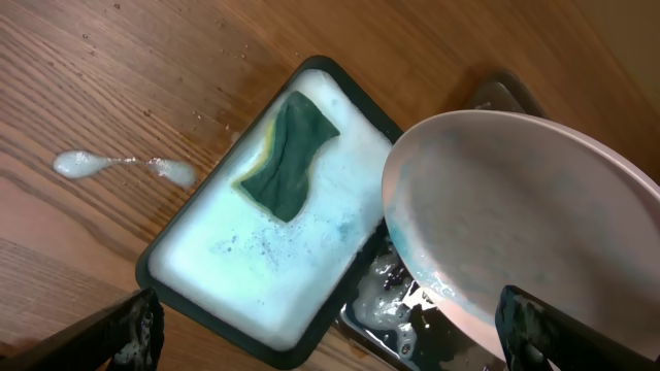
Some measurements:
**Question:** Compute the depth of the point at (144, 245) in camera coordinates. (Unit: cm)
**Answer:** 31 centimeters

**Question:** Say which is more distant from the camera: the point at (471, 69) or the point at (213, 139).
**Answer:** The point at (471, 69)

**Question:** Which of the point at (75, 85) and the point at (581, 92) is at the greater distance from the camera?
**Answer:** The point at (581, 92)

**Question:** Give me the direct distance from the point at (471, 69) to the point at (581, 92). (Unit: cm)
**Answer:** 22 centimeters

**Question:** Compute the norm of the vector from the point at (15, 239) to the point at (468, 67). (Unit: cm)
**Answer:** 51 centimeters

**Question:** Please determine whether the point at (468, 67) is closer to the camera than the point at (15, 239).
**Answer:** Nope

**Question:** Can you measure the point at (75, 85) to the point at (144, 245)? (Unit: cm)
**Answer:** 15 centimeters

